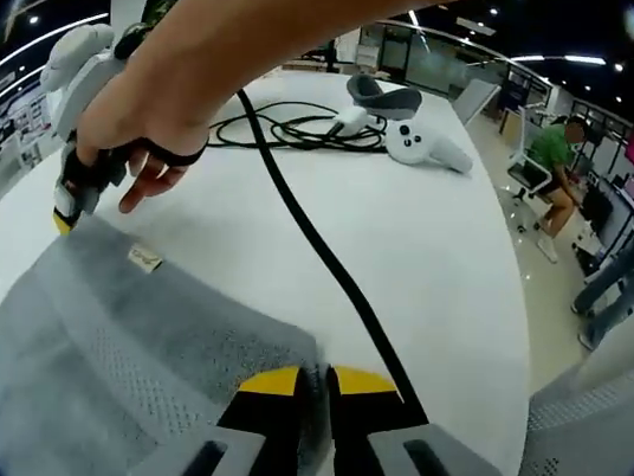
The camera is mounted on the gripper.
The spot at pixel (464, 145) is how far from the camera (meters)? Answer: Approx. 0.45 meters
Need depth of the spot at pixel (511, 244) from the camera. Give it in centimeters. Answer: Approx. 22 centimeters
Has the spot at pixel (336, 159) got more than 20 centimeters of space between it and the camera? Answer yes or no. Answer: Yes
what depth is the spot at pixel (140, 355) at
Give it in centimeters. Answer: Approx. 11 centimeters
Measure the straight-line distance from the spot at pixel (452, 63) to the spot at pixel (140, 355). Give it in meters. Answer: Approx. 6.94 meters
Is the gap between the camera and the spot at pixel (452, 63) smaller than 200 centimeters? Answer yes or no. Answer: No
